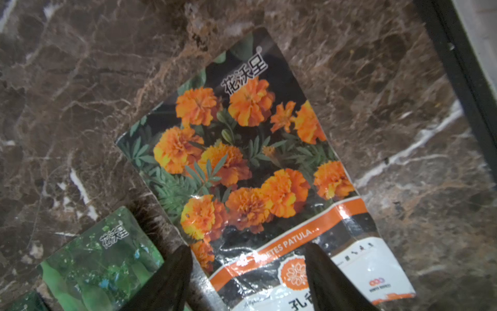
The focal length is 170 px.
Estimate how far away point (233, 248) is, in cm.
11.8
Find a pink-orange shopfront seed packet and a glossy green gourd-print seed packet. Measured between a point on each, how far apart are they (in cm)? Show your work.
Pink-orange shopfront seed packet: at (233, 158), depth ≈ 11.1 cm
Glossy green gourd-print seed packet: at (97, 271), depth ≈ 13.3 cm
Offset in the image plane ≈ 13.4 cm
Depth offset = 13.3 − 11.1 = 2.2 cm
Distance = √(offset in the image plane² + depth offset²) = √(13.4² + 2.2²) = 13.6 cm
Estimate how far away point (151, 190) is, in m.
0.116
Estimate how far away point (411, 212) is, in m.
0.104
